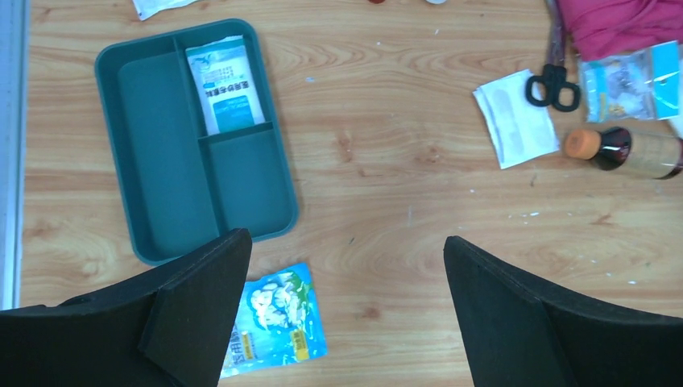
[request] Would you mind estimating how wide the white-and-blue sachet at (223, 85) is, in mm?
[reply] About 56 millimeters.
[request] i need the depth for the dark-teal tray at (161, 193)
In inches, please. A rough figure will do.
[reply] Approximately 14 inches.
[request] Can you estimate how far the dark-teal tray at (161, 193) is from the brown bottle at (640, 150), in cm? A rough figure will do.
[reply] Looks like 47 centimeters.
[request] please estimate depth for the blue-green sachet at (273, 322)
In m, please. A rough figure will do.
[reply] Close to 0.33 meters.
